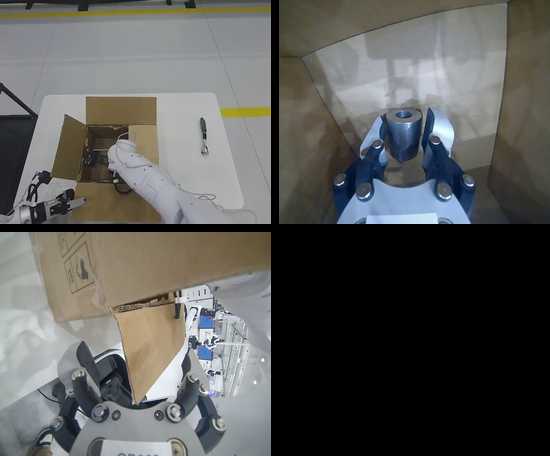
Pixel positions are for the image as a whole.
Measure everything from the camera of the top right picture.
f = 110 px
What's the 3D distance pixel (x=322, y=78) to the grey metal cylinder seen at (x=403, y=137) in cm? 11.7 cm
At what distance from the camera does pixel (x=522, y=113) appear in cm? 12.0 cm
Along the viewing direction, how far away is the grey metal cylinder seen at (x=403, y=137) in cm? 10.7 cm
